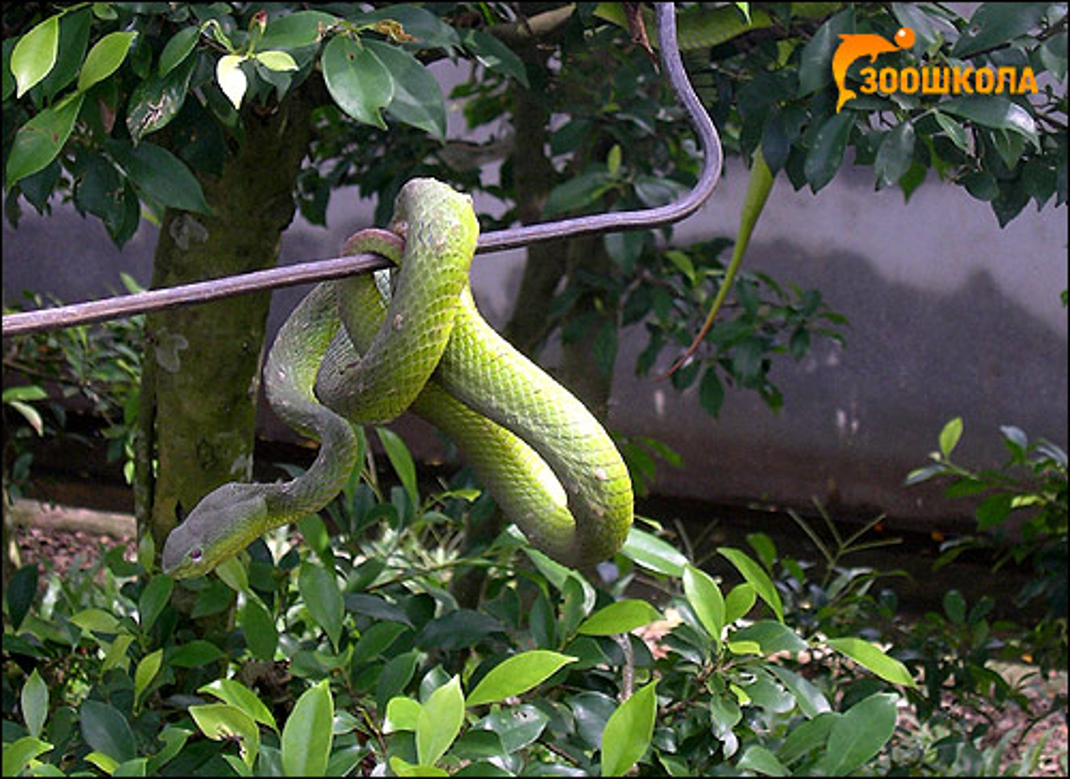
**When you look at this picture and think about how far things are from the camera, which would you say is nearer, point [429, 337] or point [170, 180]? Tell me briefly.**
Point [429, 337] is nearer the lens.

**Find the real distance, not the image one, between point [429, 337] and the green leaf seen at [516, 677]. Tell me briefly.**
About 164 millimetres.

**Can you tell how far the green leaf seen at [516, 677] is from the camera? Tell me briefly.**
The green leaf seen at [516, 677] sits about 768 millimetres away.

